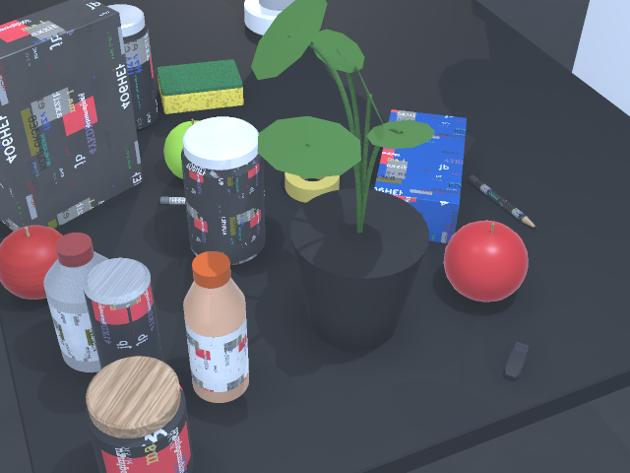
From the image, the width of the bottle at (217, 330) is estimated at 4.8 cm.
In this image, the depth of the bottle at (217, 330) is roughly 67.5 cm.
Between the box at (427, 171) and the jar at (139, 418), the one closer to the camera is the jar.
